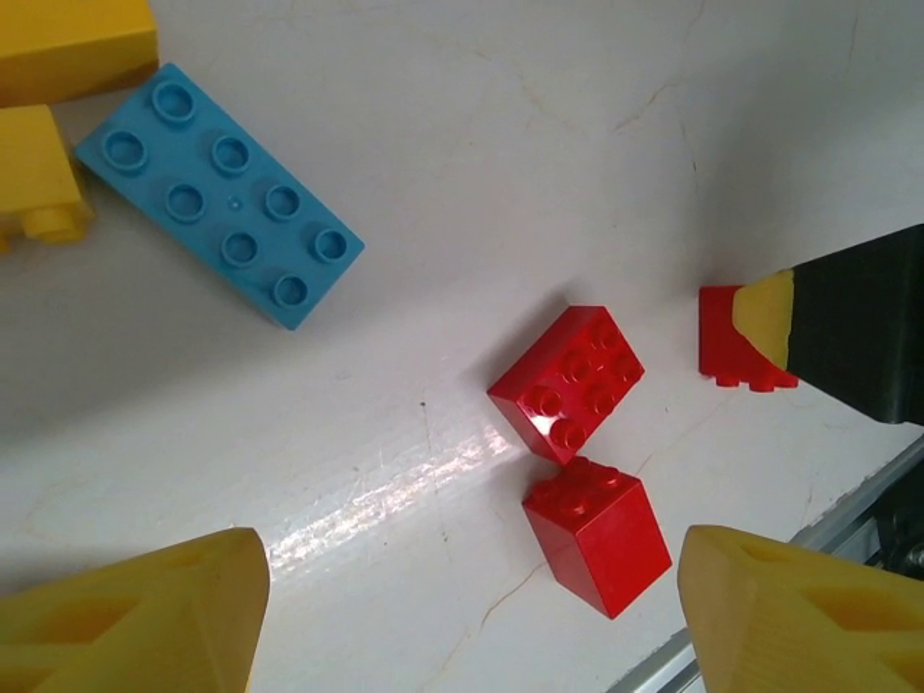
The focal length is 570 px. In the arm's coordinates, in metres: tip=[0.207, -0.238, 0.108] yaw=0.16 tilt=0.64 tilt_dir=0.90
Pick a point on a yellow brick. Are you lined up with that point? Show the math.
Yellow brick: at (46, 208)
Where the gripper would land if lowered vertically: (328, 451)
Gap right in the picture ≈ -0.065 m
Gap up in the picture ≈ 0.063 m
Picture right, in the arm's axes = (cos(yaw), sin(yaw)) = (cos(0.16), sin(0.16)) = (0.987, 0.159)
Picture up, in the arm's axes = (-sin(yaw), cos(yaw)) = (-0.159, 0.987)
Move = gap right × picture right + gap up × picture up = -0.065 × (0.987, 0.159) + 0.063 × (-0.159, 0.987) = (-0.074, 0.052) m
New position = tip + move = (0.207, -0.238) + (-0.074, 0.052) = (0.133, -0.186) m
Length of the move = √((-0.074)² + 0.052²) = 0.090 m
Lined up (within 0.02 m)? 0.090 ≥ 0.02, so no
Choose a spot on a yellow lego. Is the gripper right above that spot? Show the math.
Yellow lego: at (65, 49)
Where the gripper would land if lowered vertically: (328, 451)
Gap right in the picture ≈ -0.060 m
Gap up in the picture ≈ 0.096 m
Picture right, in the arm's axes = (cos(yaw), sin(yaw)) = (cos(0.16), sin(0.16)) = (0.987, 0.159)
Picture up, in the arm's axes = (-sin(yaw), cos(yaw)) = (-0.159, 0.987)
Move = gap right × picture right + gap up × picture up = -0.060 × (0.987, 0.159) + 0.096 × (-0.159, 0.987) = (-0.074, 0.085) m
New position = tip + move = (0.207, -0.238) + (-0.074, 0.085) = (0.133, -0.153) m
Length of the move = √((-0.074)² + 0.085²) = 0.113 m
Lined up (within 0.02 m)? 0.113 ≥ 0.02, so no
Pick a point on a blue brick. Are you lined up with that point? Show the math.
Blue brick: at (168, 150)
Where the gripper would land if lowered vertically: (328, 451)
Gap right in the picture ≈ -0.042 m
Gap up in the picture ≈ 0.081 m
Picture right, in the arm's axes = (cos(yaw), sin(yaw)) = (cos(0.16), sin(0.16)) = (0.987, 0.159)
Picture up, in the arm's axes = (-sin(yaw), cos(yaw)) = (-0.159, 0.987)
Move = gap right × picture right + gap up × picture up = -0.042 × (0.987, 0.159) + 0.081 × (-0.159, 0.987) = (-0.054, 0.073) m
New position = tip + move = (0.207, -0.238) + (-0.054, 0.073) = (0.153, -0.165) m
Length of the move = √((-0.054)² + 0.073²) = 0.091 m
Lined up (within 0.02 m)? 0.091 ≥ 0.02, so no
